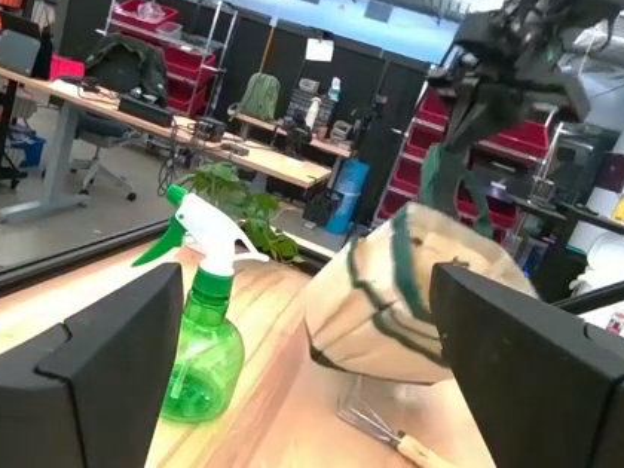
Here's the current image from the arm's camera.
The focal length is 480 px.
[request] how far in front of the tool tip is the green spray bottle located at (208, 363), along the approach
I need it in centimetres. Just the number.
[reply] 20.8
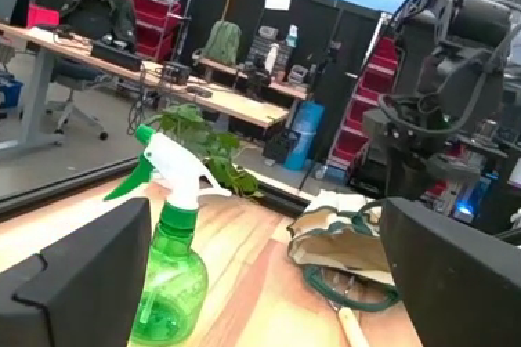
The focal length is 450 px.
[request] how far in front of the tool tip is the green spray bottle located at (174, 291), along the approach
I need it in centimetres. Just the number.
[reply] 20.8
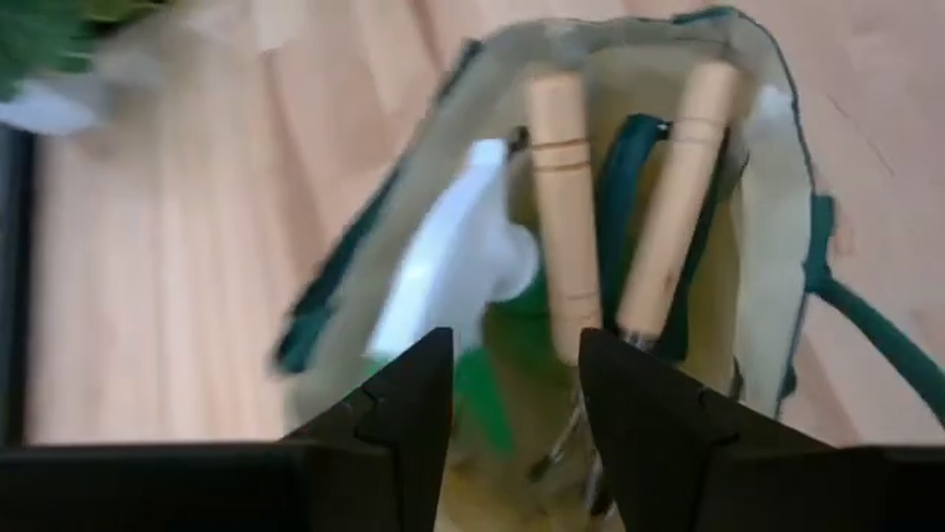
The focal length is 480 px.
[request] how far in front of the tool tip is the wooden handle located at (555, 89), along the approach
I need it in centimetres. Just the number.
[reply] 6.5
